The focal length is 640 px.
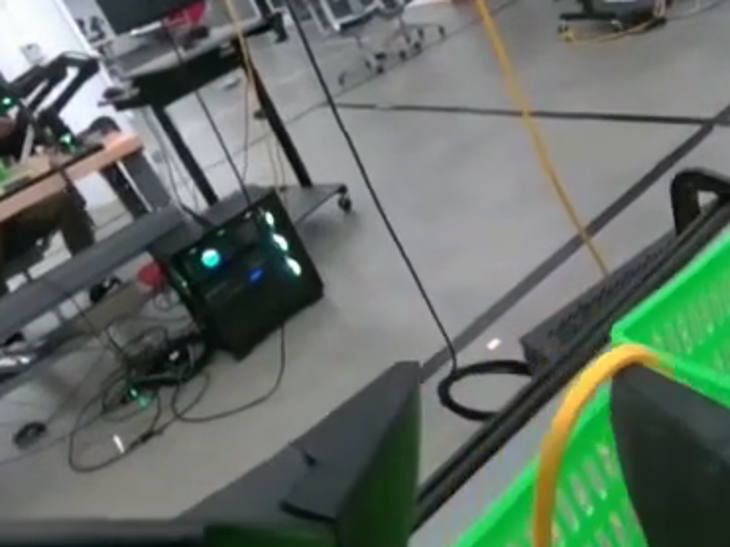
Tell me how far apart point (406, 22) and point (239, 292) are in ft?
13.886

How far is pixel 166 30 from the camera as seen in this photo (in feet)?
8.955

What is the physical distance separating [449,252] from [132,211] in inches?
51.87

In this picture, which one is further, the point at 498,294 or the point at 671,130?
the point at 671,130

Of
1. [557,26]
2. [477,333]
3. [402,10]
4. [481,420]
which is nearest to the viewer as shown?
[481,420]

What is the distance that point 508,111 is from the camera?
11.800ft

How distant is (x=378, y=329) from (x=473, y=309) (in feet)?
1.137

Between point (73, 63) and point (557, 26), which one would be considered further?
point (557, 26)

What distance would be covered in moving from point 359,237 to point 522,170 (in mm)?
816

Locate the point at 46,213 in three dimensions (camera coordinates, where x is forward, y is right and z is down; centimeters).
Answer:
(252.4, -115.4, -22.1)

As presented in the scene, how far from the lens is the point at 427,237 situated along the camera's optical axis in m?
2.701

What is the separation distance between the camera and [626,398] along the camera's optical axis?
9.3 cm

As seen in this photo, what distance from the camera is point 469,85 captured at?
4294mm

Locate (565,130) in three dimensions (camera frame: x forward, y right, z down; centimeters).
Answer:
(309.0, 101.0, -71.8)

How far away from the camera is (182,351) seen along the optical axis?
261.1 cm

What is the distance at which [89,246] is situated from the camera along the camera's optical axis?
256.9cm

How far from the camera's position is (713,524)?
6.8 cm
